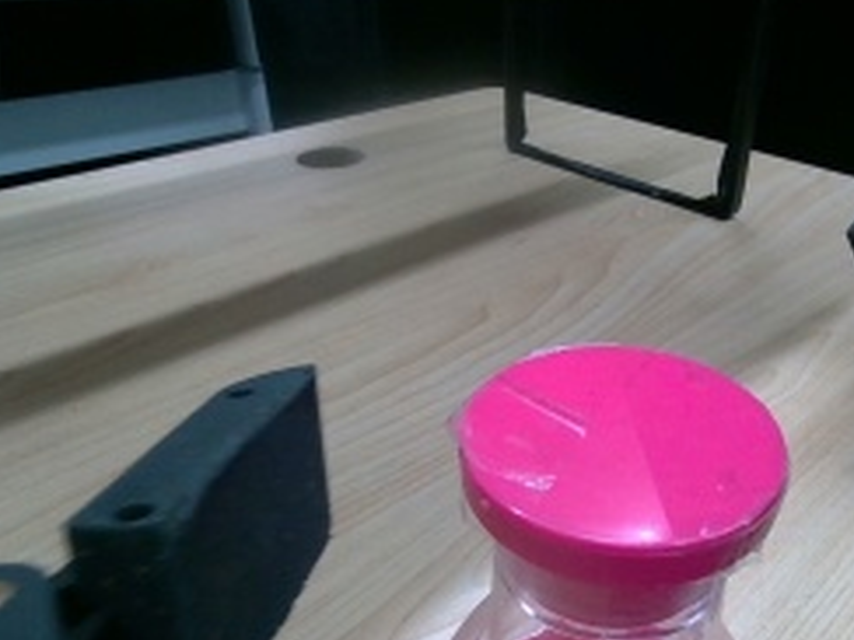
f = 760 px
Quick check: the pink lid wider than 0.016 m? True or false? Answer: true
